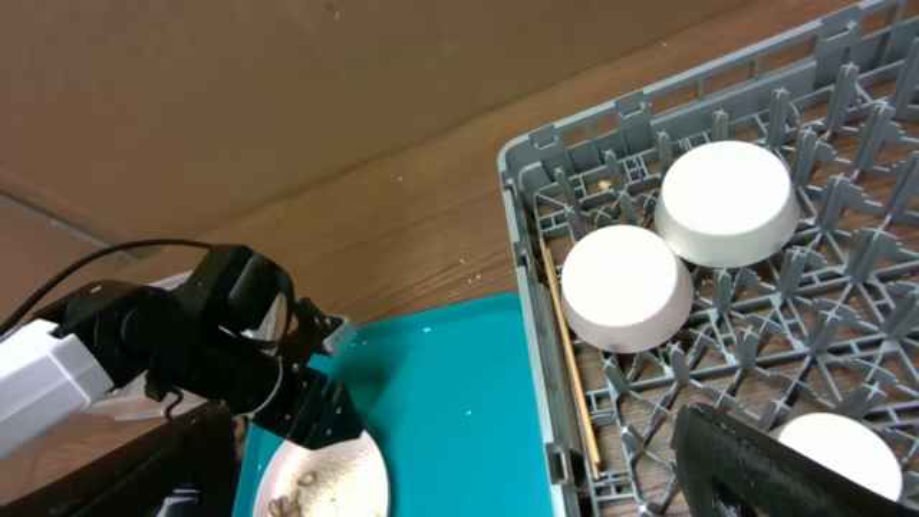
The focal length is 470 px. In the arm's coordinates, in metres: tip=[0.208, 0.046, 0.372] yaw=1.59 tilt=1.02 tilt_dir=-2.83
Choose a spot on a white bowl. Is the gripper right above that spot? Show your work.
White bowl: pixel (725, 213)
Spot straight below the gripper: (646, 502)
Offset right in the picture: about 0.110 m
Offset up in the picture: about 0.211 m
Picture right, in the arm's axes = (cos(yaw), sin(yaw)) = (cos(1.59), sin(1.59)) = (-0.019, 1.000)
Picture up, in the arm's axes = (-sin(yaw), cos(yaw)) = (-1.000, -0.019)
Move = offset right * picture right + offset up * picture up = 0.110 * (-0.019, 1.000) + 0.211 * (-1.000, -0.019) = (-0.213, 0.106) m
New position = tip + move = (0.208, 0.046) + (-0.213, 0.106) = (-0.005, 0.152) m
Distance to move = sqrt((-0.213)^2 + 0.106^2) = 0.238 m
Lined up (within 0.02 m)? 0.238 >= 0.02, so no
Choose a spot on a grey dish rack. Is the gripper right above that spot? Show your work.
Grey dish rack: pixel (793, 345)
Spot straight below the gripper: (646, 502)
Offset right in the picture: about 0.138 m
Offset up in the picture: about 0.114 m
Picture right, in the arm's axes = (cos(yaw), sin(yaw)) = (cos(1.59), sin(1.59)) = (-0.019, 1.000)
Picture up, in the arm's axes = (-sin(yaw), cos(yaw)) = (-1.000, -0.019)
Move = offset right * picture right + offset up * picture up = 0.138 * (-0.019, 1.000) + 0.114 * (-1.000, -0.019) = (-0.117, 0.136) m
New position = tip + move = (0.208, 0.046) + (-0.117, 0.136) = (0.091, 0.182) m
Distance to move = sqrt((-0.117)^2 + 0.136^2) = 0.179 m
Lined up (within 0.02 m)? 0.179 >= 0.02, so no
